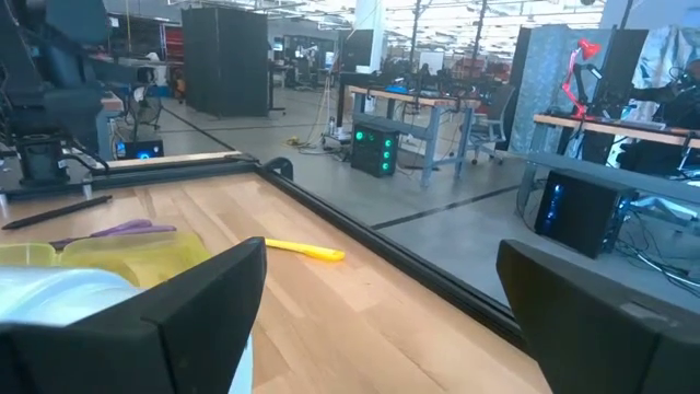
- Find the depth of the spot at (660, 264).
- 2.44 meters.
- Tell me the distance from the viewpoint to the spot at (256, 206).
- 0.62 meters.
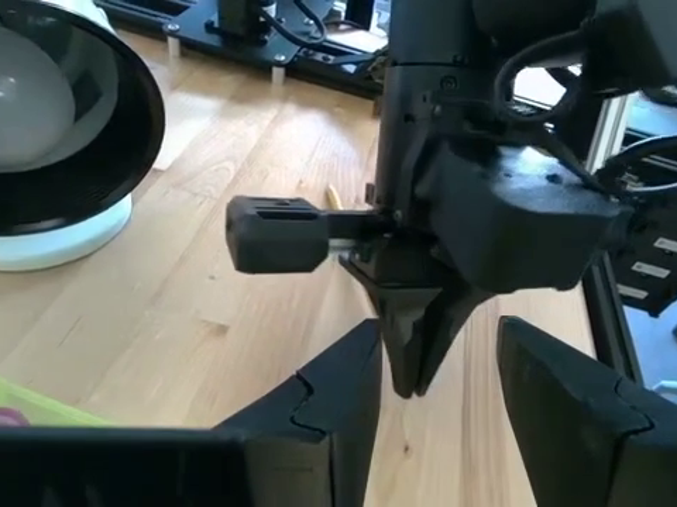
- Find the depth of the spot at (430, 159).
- 0.18 meters.
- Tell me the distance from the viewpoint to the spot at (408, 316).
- 0.21 meters.
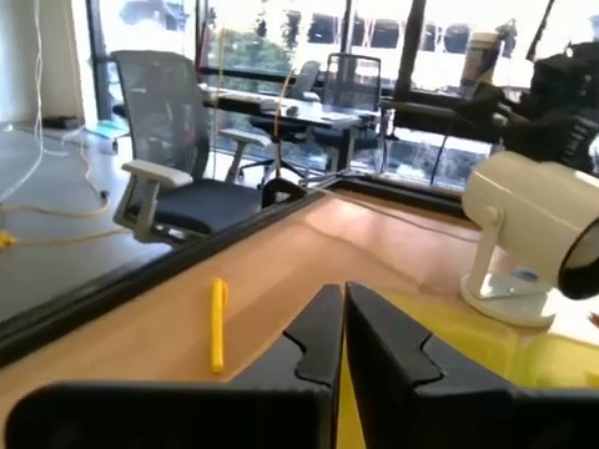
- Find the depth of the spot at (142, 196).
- 1.58 meters.
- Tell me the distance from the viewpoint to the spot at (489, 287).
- 0.47 meters.
